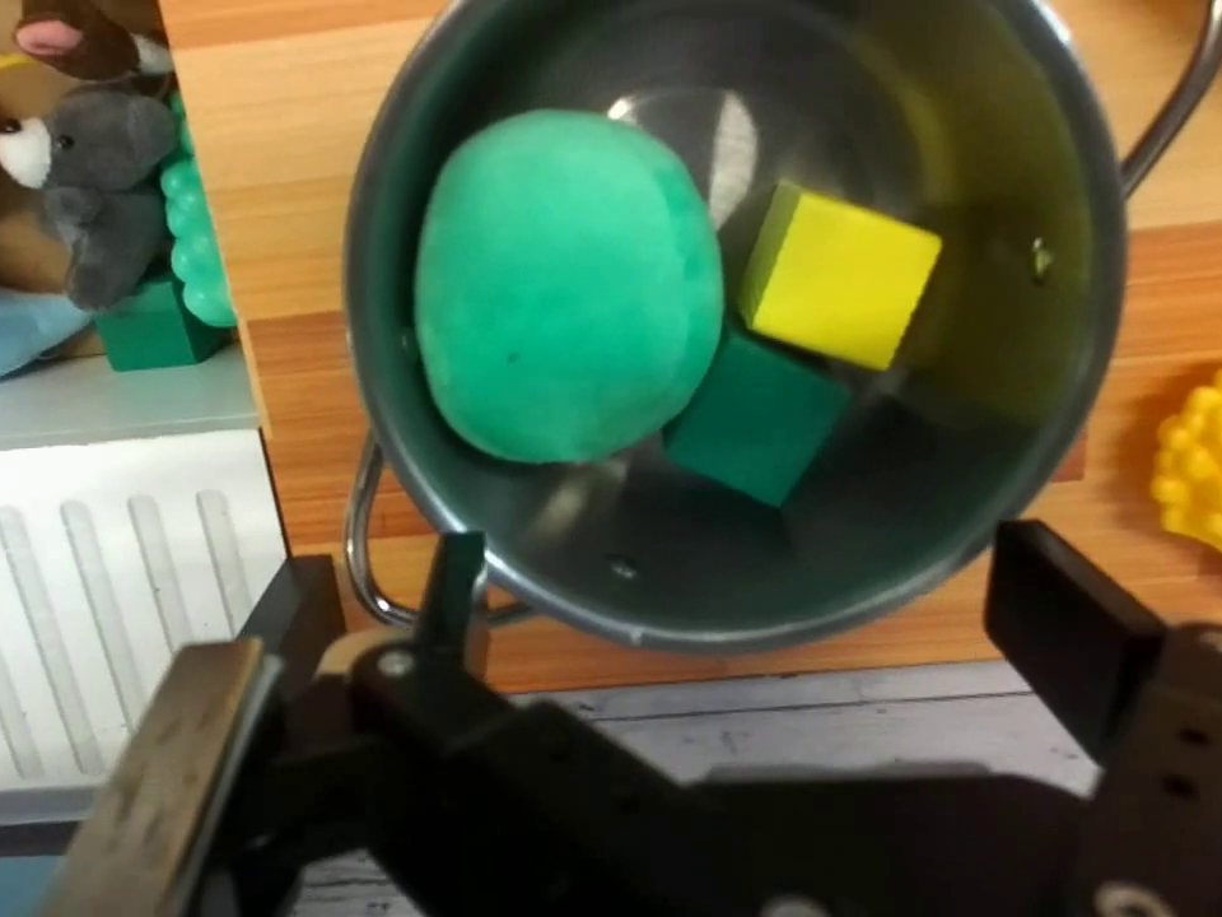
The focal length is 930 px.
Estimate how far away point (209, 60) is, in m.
0.209
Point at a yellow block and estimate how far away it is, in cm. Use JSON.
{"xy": [850, 282], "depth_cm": 19.4}
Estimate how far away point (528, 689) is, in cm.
27.1
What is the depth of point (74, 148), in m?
0.275
